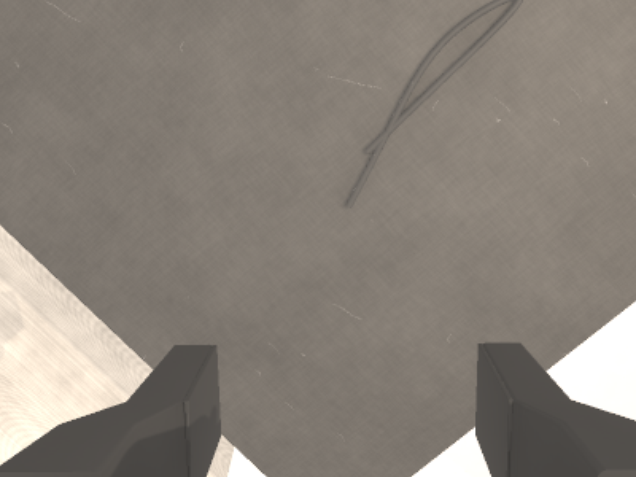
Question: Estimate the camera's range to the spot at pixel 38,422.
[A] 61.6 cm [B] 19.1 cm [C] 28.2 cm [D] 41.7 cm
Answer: [A] 61.6 cm

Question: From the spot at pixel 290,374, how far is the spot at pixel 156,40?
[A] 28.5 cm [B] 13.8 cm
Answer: [A] 28.5 cm

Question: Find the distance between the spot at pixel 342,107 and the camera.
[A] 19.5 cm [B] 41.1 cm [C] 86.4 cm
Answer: [B] 41.1 cm

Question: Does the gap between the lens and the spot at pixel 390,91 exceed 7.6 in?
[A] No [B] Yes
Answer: [B] Yes

